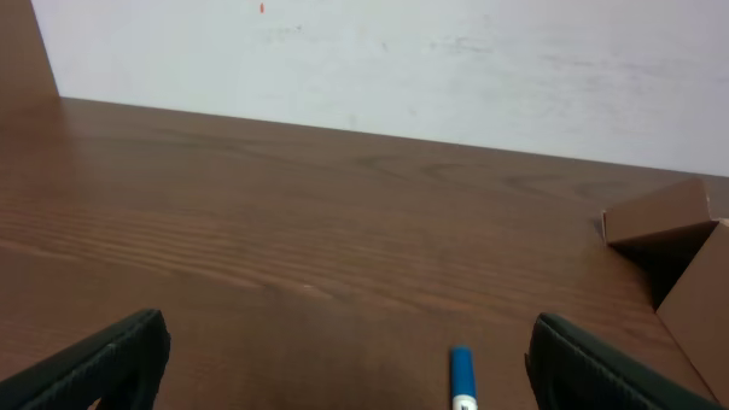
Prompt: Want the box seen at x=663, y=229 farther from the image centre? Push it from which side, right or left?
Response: left

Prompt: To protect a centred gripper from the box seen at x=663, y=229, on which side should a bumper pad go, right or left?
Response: right

